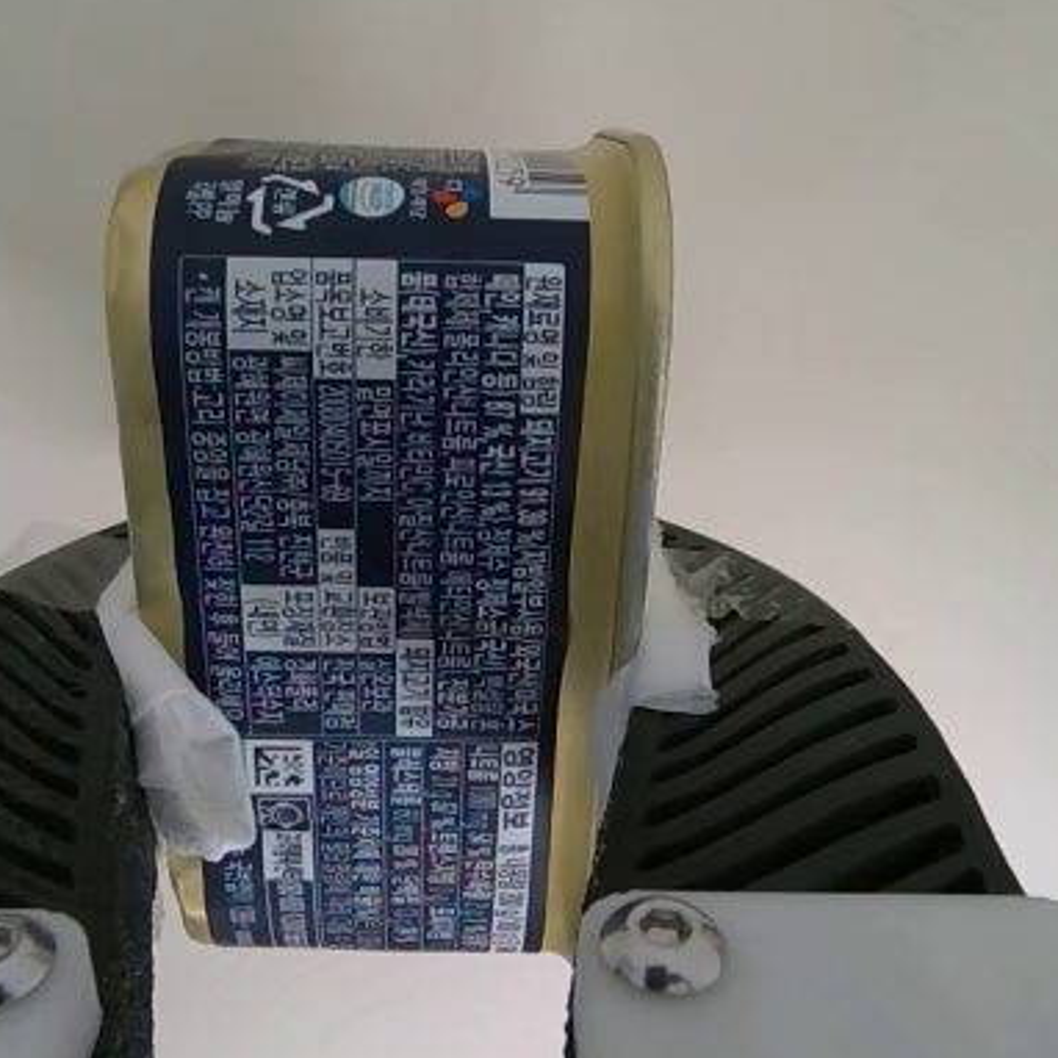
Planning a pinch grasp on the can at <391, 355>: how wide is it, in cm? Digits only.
4.6
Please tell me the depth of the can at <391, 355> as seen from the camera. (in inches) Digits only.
3.5
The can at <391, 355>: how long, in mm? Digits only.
78
